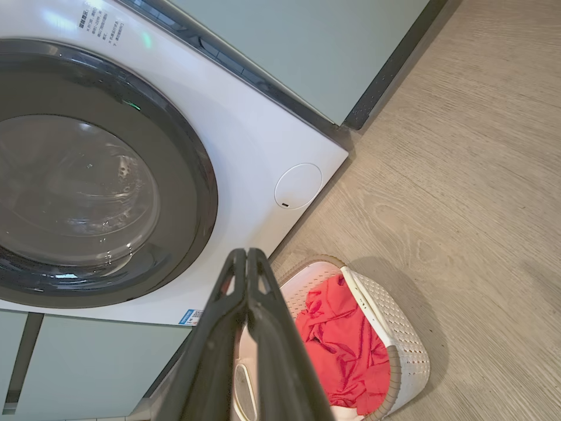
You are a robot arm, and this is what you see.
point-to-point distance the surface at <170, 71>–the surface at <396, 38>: 41.3 centimeters
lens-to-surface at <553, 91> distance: 43.1 centimeters
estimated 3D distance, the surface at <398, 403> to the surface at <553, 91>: 46.8 centimeters
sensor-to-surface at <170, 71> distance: 40.4 centimeters
